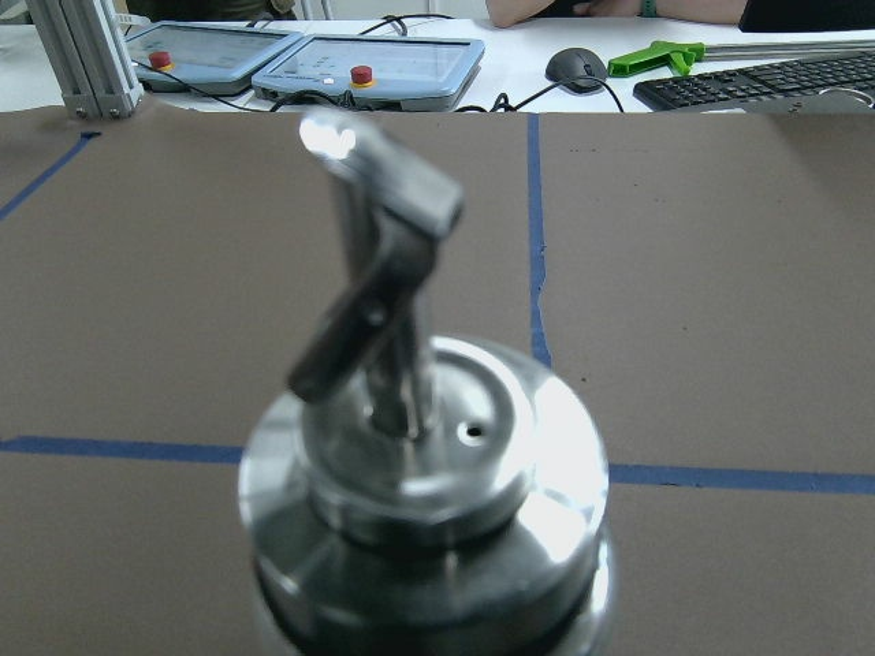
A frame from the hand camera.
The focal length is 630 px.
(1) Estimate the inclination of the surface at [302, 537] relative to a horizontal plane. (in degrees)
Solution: 21
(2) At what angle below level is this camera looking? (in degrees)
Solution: 41
